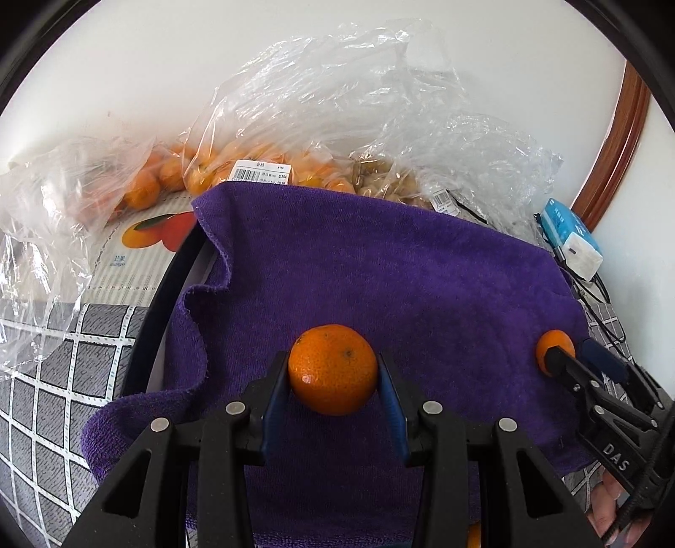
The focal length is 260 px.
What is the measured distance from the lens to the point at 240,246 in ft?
0.548

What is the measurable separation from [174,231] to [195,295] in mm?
112

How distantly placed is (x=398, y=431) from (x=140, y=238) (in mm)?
234

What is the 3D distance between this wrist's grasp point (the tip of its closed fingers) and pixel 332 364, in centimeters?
3.4

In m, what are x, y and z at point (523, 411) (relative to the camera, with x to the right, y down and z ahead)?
(0.134, 0.084, 0.132)

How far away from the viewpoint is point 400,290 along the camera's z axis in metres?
0.179

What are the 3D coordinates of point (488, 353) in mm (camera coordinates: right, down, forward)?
(110, 43, 158)

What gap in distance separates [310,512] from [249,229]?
179 mm

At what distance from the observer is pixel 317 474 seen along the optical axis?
0.100m

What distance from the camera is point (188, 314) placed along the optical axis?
11.2cm

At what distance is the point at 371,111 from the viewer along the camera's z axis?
225 millimetres

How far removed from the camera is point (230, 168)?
0.206 metres

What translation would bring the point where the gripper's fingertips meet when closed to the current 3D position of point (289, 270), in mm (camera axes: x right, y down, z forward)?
(-29, -50, 42)

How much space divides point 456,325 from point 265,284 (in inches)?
5.24

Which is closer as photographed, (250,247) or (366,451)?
(366,451)

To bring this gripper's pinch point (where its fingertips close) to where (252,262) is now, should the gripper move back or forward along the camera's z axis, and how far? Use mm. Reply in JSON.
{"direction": "forward", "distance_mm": 37}

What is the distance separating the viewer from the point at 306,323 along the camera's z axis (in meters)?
0.150

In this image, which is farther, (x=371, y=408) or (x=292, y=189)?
(x=292, y=189)

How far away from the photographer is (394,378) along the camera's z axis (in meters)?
0.092

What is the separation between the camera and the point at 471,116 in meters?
0.217

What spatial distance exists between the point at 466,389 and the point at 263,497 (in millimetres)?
129

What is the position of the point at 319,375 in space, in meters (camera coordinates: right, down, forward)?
(-0.005, 0.032, 0.096)

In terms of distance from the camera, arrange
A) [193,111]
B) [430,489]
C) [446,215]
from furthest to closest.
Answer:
[193,111]
[446,215]
[430,489]

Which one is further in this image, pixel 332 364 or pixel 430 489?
pixel 332 364

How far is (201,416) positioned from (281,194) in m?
0.152

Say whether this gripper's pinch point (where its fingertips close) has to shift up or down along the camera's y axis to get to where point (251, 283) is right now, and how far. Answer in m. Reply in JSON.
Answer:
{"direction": "up", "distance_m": 0.041}

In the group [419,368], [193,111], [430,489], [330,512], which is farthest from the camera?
[193,111]
